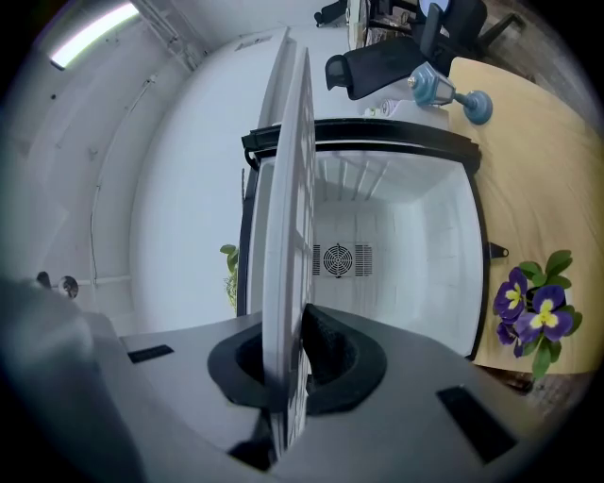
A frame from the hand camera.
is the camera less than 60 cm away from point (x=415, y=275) yes
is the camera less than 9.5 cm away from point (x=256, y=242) no
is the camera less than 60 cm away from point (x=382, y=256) yes
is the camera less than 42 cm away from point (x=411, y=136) yes
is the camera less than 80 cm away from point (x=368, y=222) yes
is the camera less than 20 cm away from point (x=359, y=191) no
